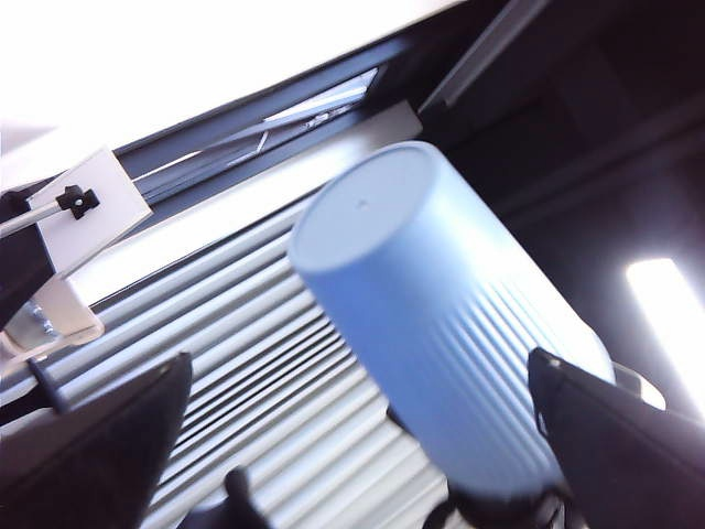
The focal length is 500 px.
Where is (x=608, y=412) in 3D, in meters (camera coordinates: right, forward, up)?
(0.047, 0.096, -0.028)

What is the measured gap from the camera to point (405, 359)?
0.187 metres

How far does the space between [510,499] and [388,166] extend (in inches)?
5.76

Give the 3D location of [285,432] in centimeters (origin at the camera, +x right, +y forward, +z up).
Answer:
(-37.3, 249.6, -83.4)

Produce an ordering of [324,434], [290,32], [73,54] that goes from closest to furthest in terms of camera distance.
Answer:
[73,54], [290,32], [324,434]

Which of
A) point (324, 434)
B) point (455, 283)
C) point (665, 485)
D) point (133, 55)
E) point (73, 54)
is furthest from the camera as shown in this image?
point (324, 434)

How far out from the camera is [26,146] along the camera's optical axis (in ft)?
4.178

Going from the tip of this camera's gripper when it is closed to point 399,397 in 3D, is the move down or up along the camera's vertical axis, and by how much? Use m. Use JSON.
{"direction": "down", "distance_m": 0.026}

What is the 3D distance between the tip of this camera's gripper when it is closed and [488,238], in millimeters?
81

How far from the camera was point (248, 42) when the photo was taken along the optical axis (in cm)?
133.3

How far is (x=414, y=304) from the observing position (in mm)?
177

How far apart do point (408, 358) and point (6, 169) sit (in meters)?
1.515

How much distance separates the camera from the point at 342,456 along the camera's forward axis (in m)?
2.502

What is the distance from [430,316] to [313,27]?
4.699ft

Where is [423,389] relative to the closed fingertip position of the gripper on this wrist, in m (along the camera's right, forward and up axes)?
(0.024, 0.058, -0.021)

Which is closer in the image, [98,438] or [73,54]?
[98,438]

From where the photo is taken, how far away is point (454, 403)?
0.186 metres

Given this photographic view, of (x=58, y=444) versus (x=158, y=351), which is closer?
(x=58, y=444)

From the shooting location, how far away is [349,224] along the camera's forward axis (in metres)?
0.199

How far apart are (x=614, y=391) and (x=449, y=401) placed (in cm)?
8.9

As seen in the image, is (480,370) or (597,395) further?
(480,370)

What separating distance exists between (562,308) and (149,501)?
0.499 ft

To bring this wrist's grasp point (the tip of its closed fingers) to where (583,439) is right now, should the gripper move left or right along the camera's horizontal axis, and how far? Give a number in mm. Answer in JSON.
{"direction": "right", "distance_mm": 46}

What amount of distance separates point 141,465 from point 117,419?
15 millimetres

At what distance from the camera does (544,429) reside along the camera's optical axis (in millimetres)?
121

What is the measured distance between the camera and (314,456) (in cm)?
248.4

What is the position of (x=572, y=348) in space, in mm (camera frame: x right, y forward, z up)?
(78, 185, -31)
